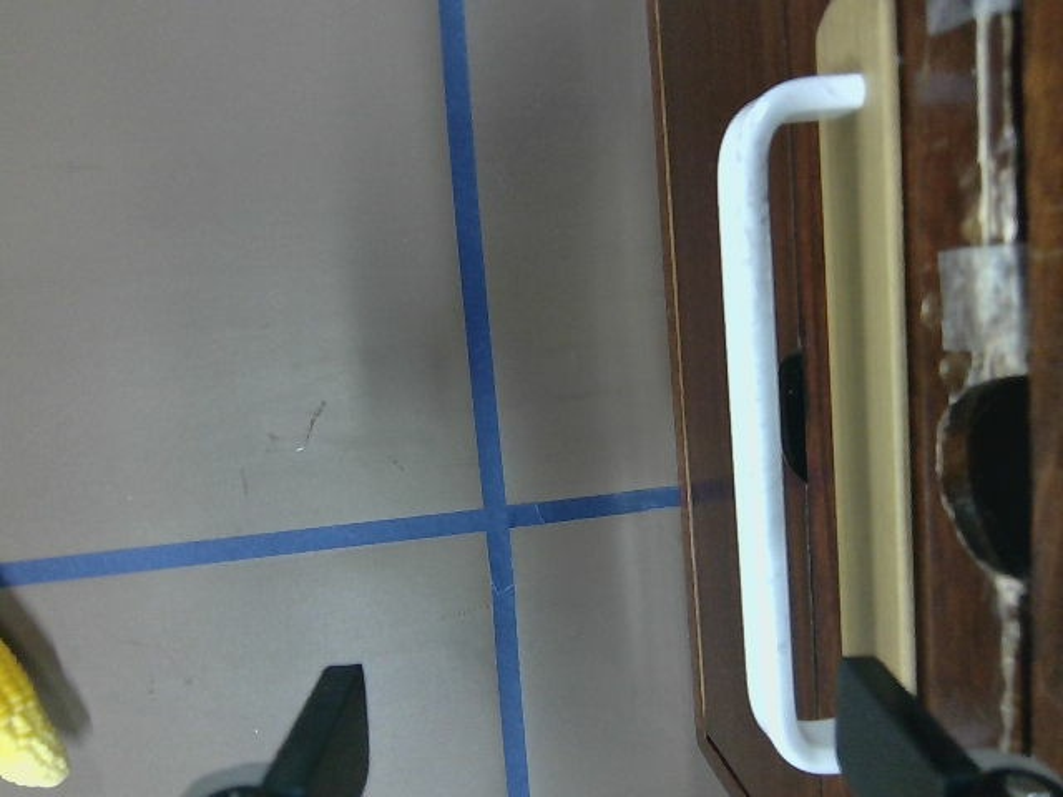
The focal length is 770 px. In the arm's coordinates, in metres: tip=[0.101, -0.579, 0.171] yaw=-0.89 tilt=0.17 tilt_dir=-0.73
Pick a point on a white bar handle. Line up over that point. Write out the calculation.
White bar handle: at (803, 743)
Going straight down, the gripper lands at: (499, 502)
Offset right in the picture ~ 0.056 m
Offset up in the picture ~ -0.030 m
Picture right, in the arm's axes = (cos(yaw), sin(yaw)) = (cos(-0.89), sin(-0.89)) = (0.629, -0.777)
Picture up, in the arm's axes = (-sin(yaw), cos(yaw)) = (0.777, 0.629)
Move = offset right * picture right + offset up * picture up = 0.056 * (0.629, -0.777) + (-0.030) * (0.777, 0.629) = (0.012, -0.062) m
New position = tip + move = (0.101, -0.579) + (0.012, -0.062) = (0.113, -0.641) m
Distance to move = sqrt(0.012**2 + (-0.062)**2) = 0.063 m
Already lined up (within 0.02 m)? 0.063 >= 0.02, so no
